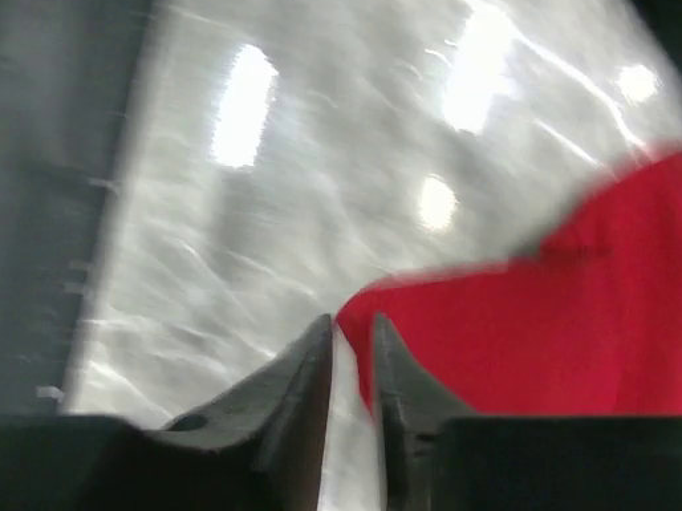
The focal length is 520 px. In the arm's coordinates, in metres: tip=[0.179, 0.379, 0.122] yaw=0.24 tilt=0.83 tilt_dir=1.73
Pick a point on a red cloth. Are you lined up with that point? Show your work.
Red cloth: pixel (646, 309)
Going straight down, the gripper lands at: (342, 290)
Offset right in the image ≈ 0.155 m
Offset up in the image ≈ -0.011 m
Image right, in the arm's axes = (cos(yaw), sin(yaw)) = (cos(0.24), sin(0.24)) = (0.971, 0.238)
Image up, in the arm's axes = (-sin(yaw), cos(yaw)) = (-0.238, 0.971)
Move = offset right · image right + offset up · image up = 0.155 · (0.971, 0.238) + (-0.011) · (-0.238, 0.971) = (0.153, 0.026) m
New position = tip + move = (0.179, 0.379) + (0.153, 0.026) = (0.332, 0.405) m
Distance to move = √(0.153² + 0.026²) = 0.155 m
Lined up (within 0.02 m)? 0.155 ≥ 0.02, so no
